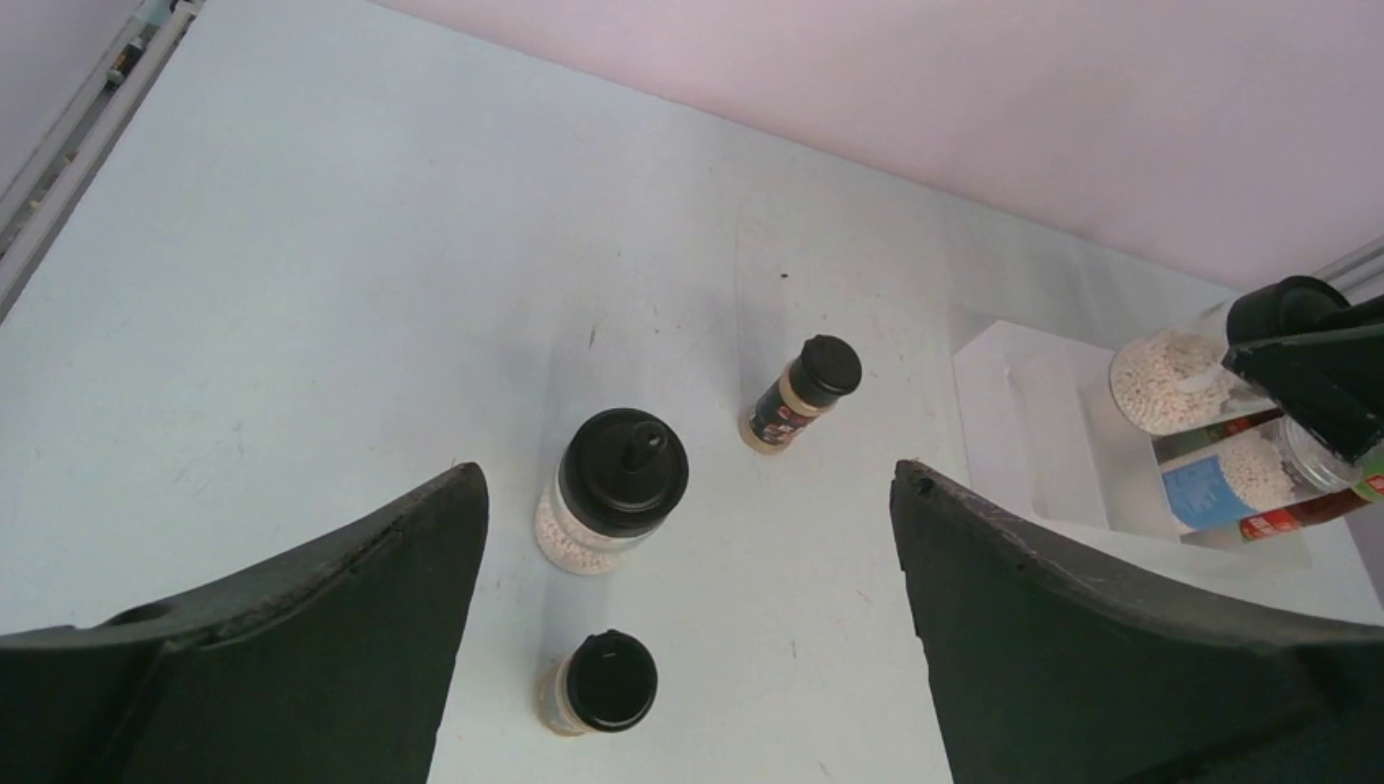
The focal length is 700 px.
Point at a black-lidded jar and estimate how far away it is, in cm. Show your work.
Location: (820, 376)
Opposite edges: (782, 374), (817, 417)
Size in the image = √((817 − 782)² + (417 − 374)²) = 55 px
Actual size ≈ 3.5 cm
Depth = focal length × actual size ÷ size in the image = 700 × 3.5 ÷ 55 = 44.5 cm
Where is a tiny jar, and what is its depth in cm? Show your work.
Location: (598, 686)
Opposite edges: (592, 635), (600, 731)
Size in the image = √((600 − 592)² + (731 − 635)²) = 96 px
Actual size ≈ 3.9 cm
Depth = focal length × actual size ÷ size in the image = 700 × 3.9 ÷ 96 = 28.4 cm
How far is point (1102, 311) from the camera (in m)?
0.723
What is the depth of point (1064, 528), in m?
0.513
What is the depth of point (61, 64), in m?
0.473
